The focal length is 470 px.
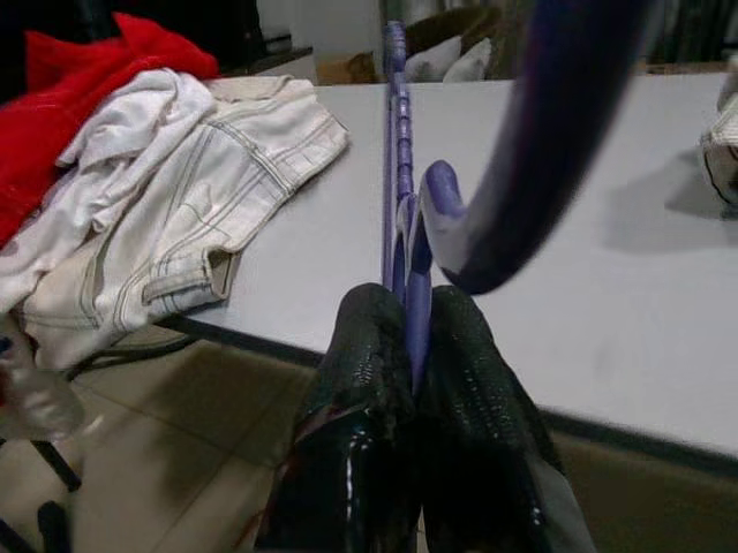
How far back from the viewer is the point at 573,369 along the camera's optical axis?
0.243m

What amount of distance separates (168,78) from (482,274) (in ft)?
1.590

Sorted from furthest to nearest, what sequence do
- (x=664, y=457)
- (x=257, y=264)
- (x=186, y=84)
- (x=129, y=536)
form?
1. (x=129, y=536)
2. (x=186, y=84)
3. (x=257, y=264)
4. (x=664, y=457)

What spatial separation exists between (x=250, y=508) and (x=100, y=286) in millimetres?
715

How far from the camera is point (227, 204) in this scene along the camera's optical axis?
0.403 m

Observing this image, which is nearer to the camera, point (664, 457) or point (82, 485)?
point (664, 457)

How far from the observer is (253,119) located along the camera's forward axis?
45.1cm

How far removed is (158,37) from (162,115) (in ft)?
0.469

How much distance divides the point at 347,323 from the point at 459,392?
22 millimetres

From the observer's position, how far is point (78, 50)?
0.462m

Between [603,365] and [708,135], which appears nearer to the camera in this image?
[603,365]

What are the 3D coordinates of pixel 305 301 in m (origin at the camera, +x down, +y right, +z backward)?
(0.021, -0.042, -0.324)

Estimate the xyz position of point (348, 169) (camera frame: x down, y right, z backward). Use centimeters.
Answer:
(-11.3, -2.0, -52.5)

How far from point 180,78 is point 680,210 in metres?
0.463

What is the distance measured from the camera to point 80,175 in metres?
0.416

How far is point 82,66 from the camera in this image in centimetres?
46.0

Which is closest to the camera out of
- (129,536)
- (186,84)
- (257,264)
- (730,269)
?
(730,269)

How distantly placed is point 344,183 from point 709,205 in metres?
0.320

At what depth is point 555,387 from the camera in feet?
0.769

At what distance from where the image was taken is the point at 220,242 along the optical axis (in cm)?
36.8

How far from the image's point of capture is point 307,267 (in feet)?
1.182

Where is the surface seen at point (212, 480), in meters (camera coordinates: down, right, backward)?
(0.446, -0.325, -0.993)
